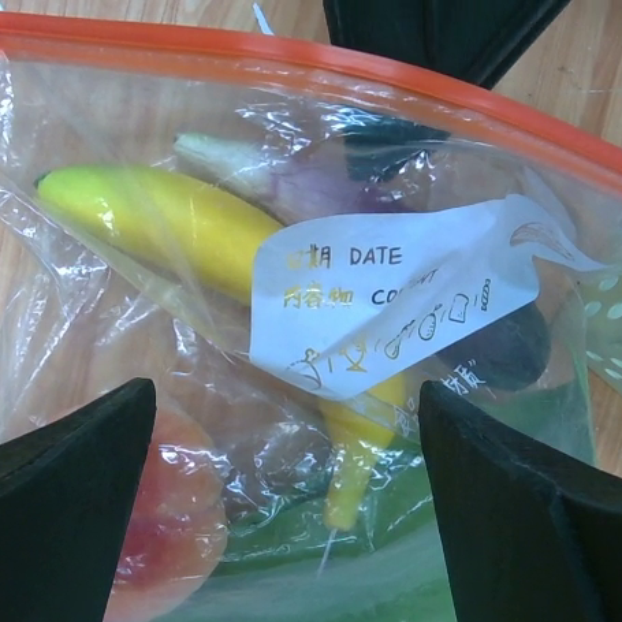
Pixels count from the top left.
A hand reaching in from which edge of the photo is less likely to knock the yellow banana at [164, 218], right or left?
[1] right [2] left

1

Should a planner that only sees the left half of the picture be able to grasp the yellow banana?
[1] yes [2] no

1

